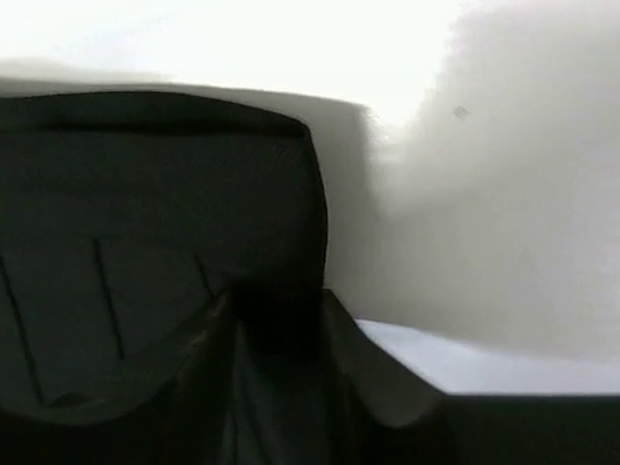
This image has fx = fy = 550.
Question: Where along the depth axis is the surface at (133, 6), counting from the camera in centimetres? Use a full sentence.
Answer: The distance from the camera to the surface at (133, 6) is 14 cm.

Question: Find the distance between the surface at (208, 15) and the camera. Report lengths in centimetres. Use a full sentence.
Answer: The depth of the surface at (208, 15) is 13 cm.

Question: Kindly provide the distance between the surface at (329, 199) and the surface at (476, 121). Report lengths in centimetres. Use a full sentence.
Answer: In the real scene, the surface at (329, 199) and the surface at (476, 121) are separated by 4 cm, point to point.

Question: What is the depth value of the surface at (140, 168) in centimetres? Use a full sentence.
Answer: The surface at (140, 168) is at a depth of 15 cm.

Question: Depth reading at the surface at (297, 129) in centimetres? Use a full sentence.
Answer: From the viewpoint of this photo, the surface at (297, 129) is 13 cm away.

Question: For the surface at (329, 199) and the surface at (476, 121), how much farther from the camera is the first in centimetres? Use a full sentence.
Answer: Relative to the camera, the surface at (329, 199) is deeper than the surface at (476, 121) by 2 cm.

